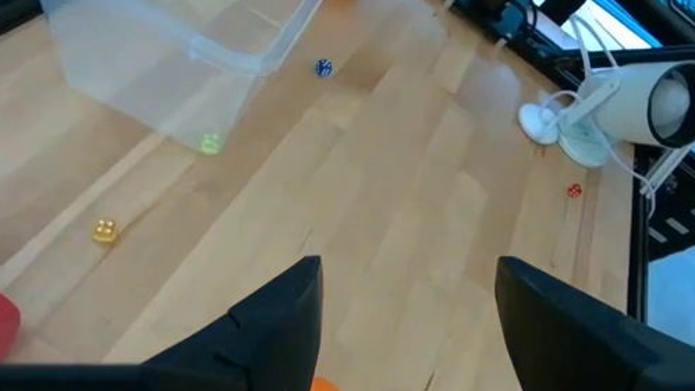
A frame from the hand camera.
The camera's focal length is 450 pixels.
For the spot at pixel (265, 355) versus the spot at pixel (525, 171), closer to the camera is the spot at pixel (265, 355).
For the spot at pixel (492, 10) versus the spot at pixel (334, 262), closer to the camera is the spot at pixel (334, 262).
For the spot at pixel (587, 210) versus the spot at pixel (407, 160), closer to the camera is the spot at pixel (407, 160).
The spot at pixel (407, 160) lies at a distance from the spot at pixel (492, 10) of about 14.9 inches.
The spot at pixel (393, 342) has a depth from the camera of 16.8 inches.
